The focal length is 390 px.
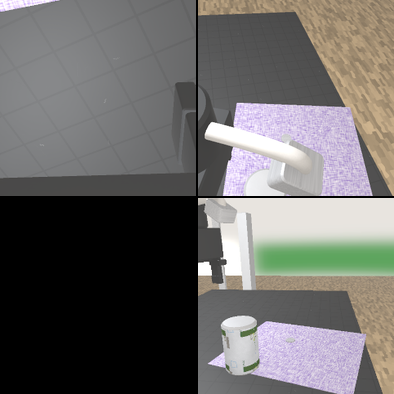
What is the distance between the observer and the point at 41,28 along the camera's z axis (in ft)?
1.11

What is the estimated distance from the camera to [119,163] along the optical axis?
0.42 m

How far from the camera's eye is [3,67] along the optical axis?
360 mm

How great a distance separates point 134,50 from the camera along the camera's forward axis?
1.137 feet

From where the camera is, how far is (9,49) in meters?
0.35

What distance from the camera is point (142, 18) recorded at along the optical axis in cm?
33.0

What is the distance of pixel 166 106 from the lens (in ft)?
1.25
